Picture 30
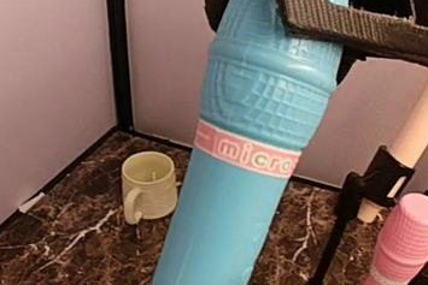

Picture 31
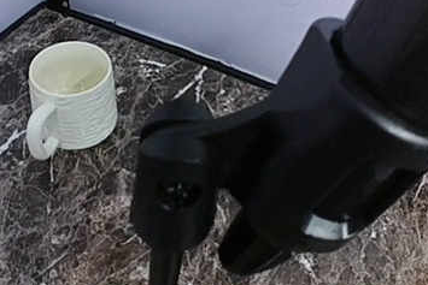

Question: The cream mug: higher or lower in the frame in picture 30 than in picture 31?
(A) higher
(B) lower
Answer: (B)

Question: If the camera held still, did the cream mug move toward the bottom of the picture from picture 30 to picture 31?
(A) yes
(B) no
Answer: (B)

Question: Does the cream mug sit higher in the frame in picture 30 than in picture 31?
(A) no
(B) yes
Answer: (A)

